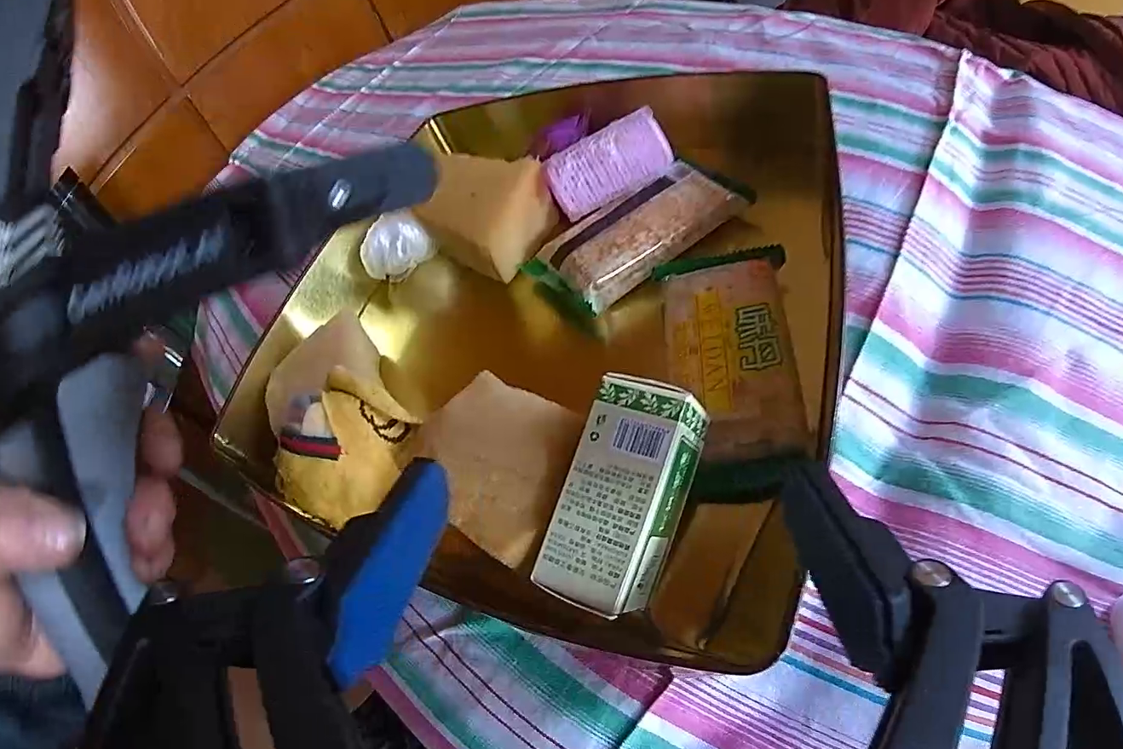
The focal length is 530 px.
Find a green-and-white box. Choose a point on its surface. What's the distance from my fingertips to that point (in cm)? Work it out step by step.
Where the fingertips would meet: pixel (619, 465), depth ≈ 12.9 cm
Green-and-white box: pixel (626, 492), depth ≈ 14.6 cm
Forward = object depth - fingertip depth = 14.6 - 12.9 = 1.7 cm
Right of the fingertips ≈ 0.2 cm
Down from the fingertips ≈ 1.3 cm
Total distance = sqrt(forward^2 + right^2 + down^2) = sqrt(1.7^2 + 0.2^2 + 1.3^2) = 2.1 cm
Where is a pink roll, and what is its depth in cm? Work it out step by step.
Pixel: (609, 160)
Edges: (550, 194), (665, 134)
Size in pixels = sqrt((665 - 550)^2 + (194 - 134)^2) = 130 px
Physical size ≈ 6.6 cm
Depth = focal length * physical size / size in pixels = 530 * 6.6 / 130 = 26.9 cm
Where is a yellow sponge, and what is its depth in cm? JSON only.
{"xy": [498, 211], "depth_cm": 25.3}
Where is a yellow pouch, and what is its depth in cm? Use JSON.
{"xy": [336, 450], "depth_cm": 18.5}
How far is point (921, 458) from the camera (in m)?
0.175
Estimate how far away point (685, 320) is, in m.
0.214
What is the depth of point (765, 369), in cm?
18.6
